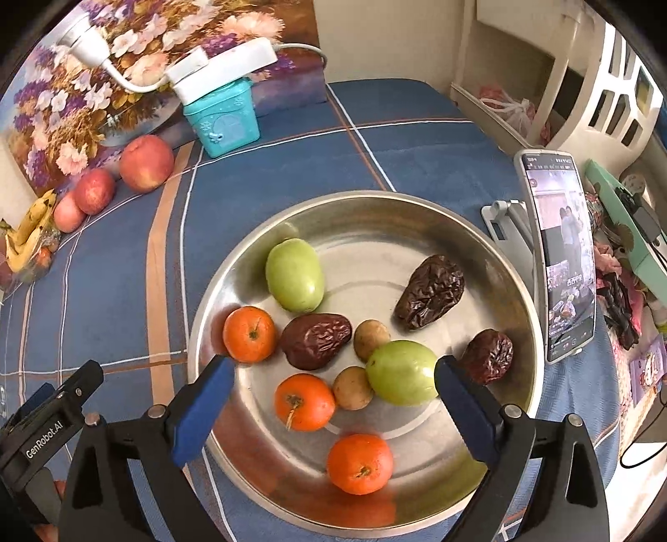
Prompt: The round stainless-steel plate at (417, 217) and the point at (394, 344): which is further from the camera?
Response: The round stainless-steel plate at (417, 217)

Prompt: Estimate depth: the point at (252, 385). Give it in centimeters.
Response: 16.4cm

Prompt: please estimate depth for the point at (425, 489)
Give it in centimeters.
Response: 11.9cm

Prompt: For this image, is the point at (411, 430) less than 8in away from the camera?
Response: Yep

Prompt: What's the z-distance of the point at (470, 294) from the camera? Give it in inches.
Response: 7.0in

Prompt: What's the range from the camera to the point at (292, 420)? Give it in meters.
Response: 0.132m

